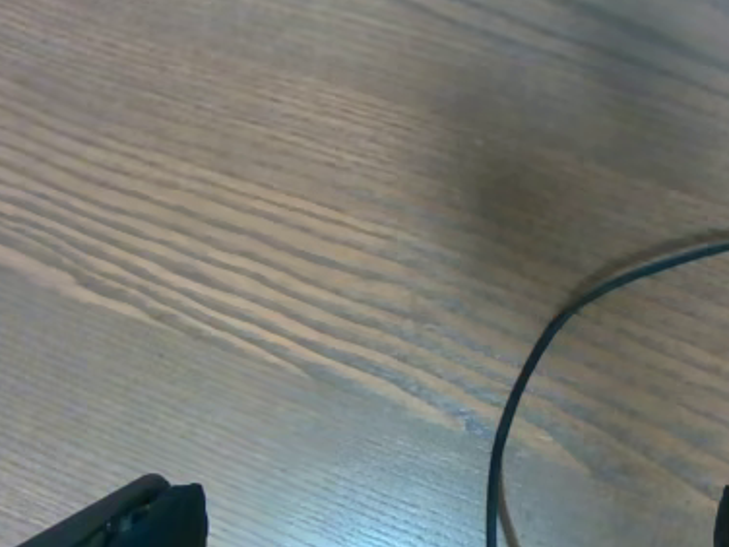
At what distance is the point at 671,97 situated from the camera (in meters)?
0.298

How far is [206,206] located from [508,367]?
0.170 metres

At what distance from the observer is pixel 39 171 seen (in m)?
0.354

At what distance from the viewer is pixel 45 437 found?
32.3 cm

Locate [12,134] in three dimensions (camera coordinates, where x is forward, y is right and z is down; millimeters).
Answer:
(362, -181, -72)

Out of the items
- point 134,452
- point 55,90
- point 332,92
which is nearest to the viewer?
point 134,452

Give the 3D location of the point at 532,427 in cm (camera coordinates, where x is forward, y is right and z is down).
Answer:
(27.9, 7.7, 7.1)

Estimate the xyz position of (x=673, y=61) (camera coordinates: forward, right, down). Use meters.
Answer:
(0.302, 0.157, -0.108)

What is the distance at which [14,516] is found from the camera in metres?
0.317

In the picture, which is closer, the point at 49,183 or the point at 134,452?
the point at 134,452

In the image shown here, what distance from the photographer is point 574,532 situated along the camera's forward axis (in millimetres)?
266

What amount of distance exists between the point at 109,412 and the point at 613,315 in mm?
244

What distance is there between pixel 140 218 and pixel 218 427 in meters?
0.113

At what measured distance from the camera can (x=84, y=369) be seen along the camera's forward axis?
1.071ft

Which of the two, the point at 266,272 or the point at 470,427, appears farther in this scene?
the point at 266,272

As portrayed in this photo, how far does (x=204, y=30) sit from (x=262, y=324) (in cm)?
16.3

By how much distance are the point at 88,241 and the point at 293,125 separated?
0.118 meters

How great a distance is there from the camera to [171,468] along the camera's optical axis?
1.010ft

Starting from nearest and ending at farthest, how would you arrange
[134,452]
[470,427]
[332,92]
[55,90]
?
1. [470,427]
2. [134,452]
3. [332,92]
4. [55,90]

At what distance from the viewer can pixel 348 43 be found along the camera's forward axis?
337mm

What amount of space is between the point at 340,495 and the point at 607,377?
5.29 inches

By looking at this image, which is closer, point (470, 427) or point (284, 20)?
point (470, 427)

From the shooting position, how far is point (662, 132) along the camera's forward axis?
0.969 feet
